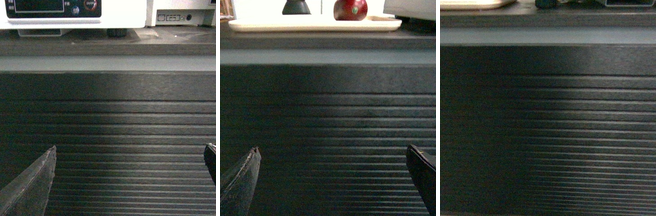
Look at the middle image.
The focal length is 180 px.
[INFO] alignment offset from the gripper axis to the dark red mango near (349, 9): Right by 6.5 centimetres, up by 6.3 centimetres.
[INFO] end effector to the dark red mango near (349, 9) axial: 36.5 centimetres.
